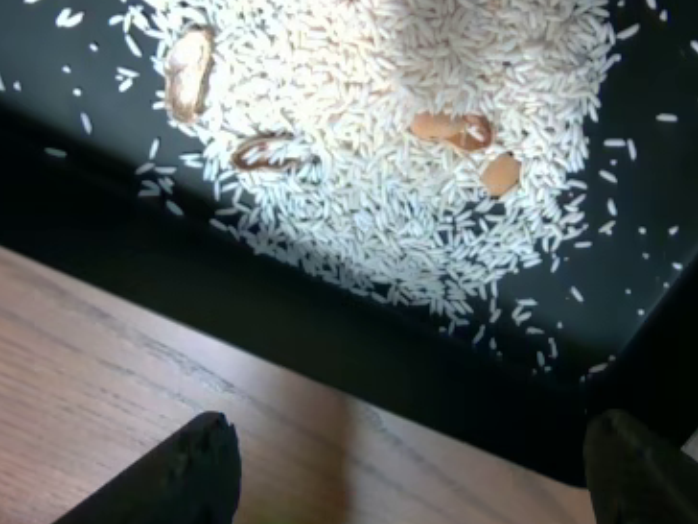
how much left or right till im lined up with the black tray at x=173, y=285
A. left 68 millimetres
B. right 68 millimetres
A
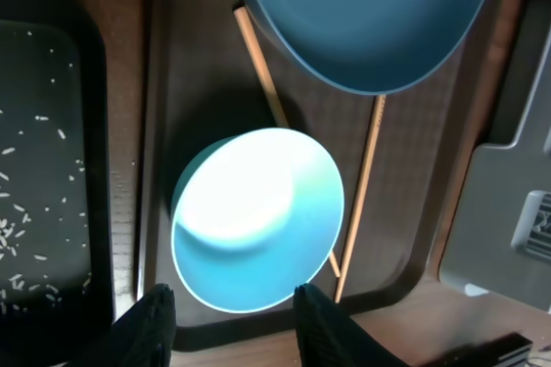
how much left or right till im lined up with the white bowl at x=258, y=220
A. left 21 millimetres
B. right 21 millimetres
B
